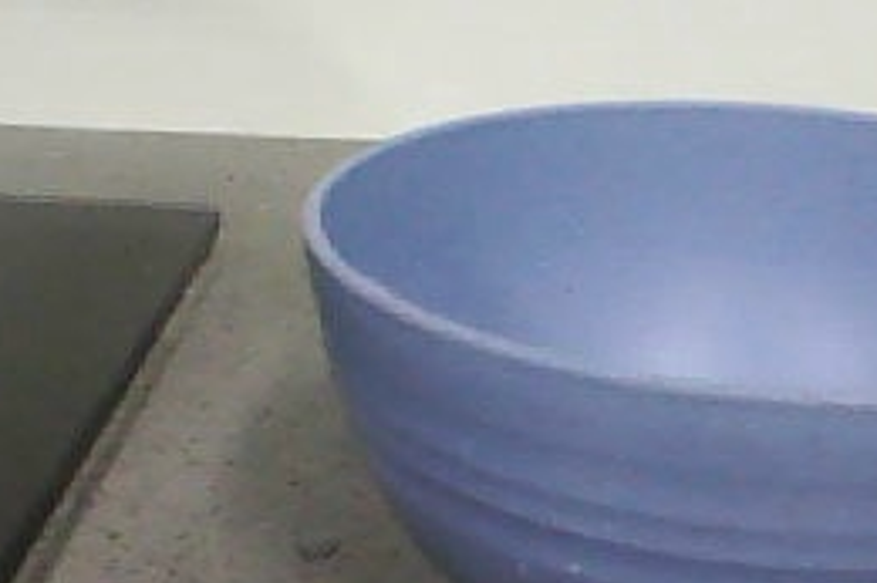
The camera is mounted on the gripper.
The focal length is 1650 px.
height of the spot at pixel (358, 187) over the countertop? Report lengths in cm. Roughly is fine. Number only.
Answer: 7
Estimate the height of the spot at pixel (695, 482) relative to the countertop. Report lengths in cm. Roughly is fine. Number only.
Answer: 6
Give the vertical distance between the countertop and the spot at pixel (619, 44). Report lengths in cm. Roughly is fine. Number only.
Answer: 3
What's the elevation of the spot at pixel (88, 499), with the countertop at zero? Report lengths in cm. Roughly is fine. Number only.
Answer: 0
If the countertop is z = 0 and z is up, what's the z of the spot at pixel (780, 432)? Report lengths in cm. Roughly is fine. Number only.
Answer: 7
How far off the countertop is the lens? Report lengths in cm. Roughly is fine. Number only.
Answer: 16
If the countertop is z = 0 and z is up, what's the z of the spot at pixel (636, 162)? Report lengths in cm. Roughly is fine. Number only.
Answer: 7
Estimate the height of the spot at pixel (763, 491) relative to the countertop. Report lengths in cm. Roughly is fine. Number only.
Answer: 6
